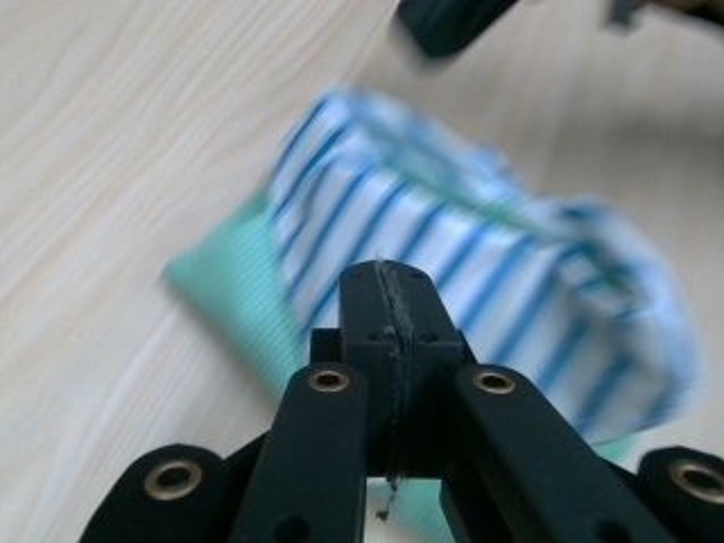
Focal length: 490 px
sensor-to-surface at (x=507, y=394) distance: 0.066 m.
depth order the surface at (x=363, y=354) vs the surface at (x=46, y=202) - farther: The surface at (x=46, y=202).
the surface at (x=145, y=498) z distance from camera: 0.051 m.
